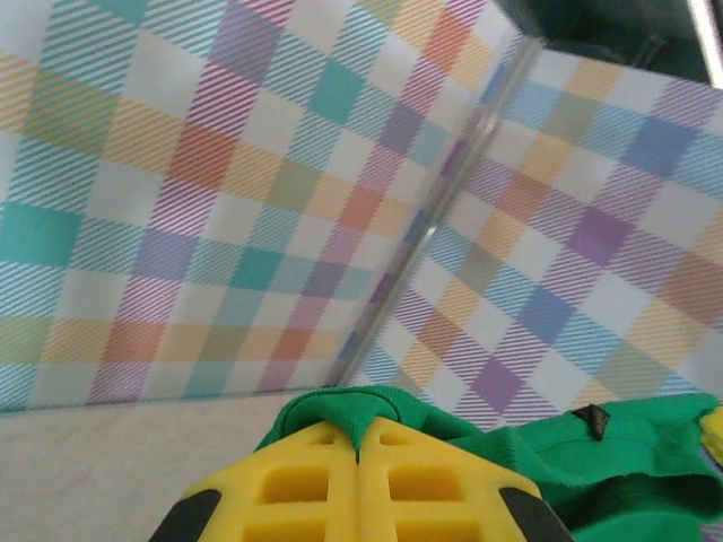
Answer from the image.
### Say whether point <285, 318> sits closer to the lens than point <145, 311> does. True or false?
False.

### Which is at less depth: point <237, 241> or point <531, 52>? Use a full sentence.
Weighing point <237, 241> against point <531, 52> for camera distance, the nearer is point <237, 241>.

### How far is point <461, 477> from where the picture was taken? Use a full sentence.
From the viewpoint of this photo, point <461, 477> is 6.7 cm away.

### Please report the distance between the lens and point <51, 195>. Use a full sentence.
From where the picture was taken, point <51, 195> is about 57.8 cm away.

